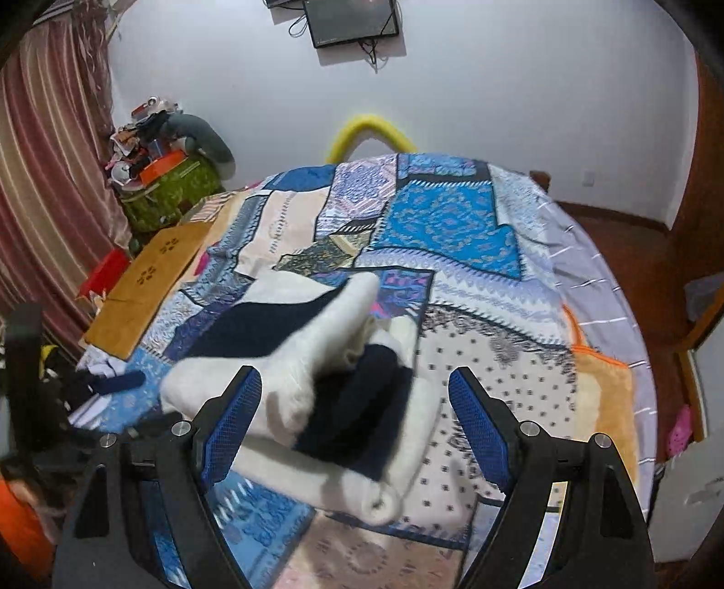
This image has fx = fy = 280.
Of the pair the patchwork bedspread at [458, 225] and the surface at [286, 514], the one farther out is the patchwork bedspread at [458, 225].
In this image, the depth of the surface at [141, 271] is roughly 69.1 centimetres.
From the surface at [286, 514] to the surface at [137, 282] it is 82.0 centimetres.
distance from the patchwork bedspread at [458, 225] to the surface at [572, 184] is roughly 135.0 centimetres
The z-distance from the camera to the surface at [252, 147] is 140.6 centimetres.
The surface at [464, 180] lies at a distance from the surface at [141, 271] of about 94.8 centimetres.
Relative to the camera, the surface at [137, 282] sits at a depth of 65.8 centimetres.
